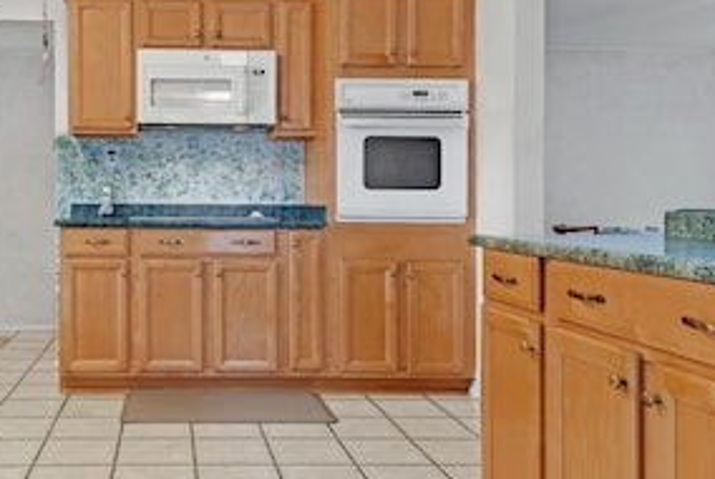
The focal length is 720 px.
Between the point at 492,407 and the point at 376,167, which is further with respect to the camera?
the point at 376,167

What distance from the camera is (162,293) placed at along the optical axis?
3.67m

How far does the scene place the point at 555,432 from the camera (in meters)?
2.00

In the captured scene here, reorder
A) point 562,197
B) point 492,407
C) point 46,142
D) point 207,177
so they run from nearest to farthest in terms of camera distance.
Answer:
point 492,407 < point 207,177 < point 46,142 < point 562,197

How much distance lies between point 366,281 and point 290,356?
0.56 meters

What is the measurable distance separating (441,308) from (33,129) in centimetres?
327

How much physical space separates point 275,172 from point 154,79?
0.96 meters

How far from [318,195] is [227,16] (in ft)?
3.70

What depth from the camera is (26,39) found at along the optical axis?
4617 millimetres

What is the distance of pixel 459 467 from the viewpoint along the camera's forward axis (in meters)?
2.95

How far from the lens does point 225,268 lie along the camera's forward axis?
3739mm

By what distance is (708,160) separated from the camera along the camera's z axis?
320 inches

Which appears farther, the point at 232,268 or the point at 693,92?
the point at 693,92

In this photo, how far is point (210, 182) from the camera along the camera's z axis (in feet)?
13.9

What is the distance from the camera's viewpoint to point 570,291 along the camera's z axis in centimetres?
193

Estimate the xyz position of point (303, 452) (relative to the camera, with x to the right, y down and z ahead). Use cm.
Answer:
(-24, 85, 298)

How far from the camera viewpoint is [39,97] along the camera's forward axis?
5.02 meters

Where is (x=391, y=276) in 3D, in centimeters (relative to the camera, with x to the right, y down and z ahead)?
(14, 18, 389)

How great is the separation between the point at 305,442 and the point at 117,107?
201 centimetres

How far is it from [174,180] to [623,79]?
5.28 m

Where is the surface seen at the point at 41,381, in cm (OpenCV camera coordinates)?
(-174, 80, 376)

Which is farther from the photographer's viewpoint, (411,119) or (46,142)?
(46,142)

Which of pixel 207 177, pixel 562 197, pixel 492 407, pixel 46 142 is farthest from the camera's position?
pixel 562 197
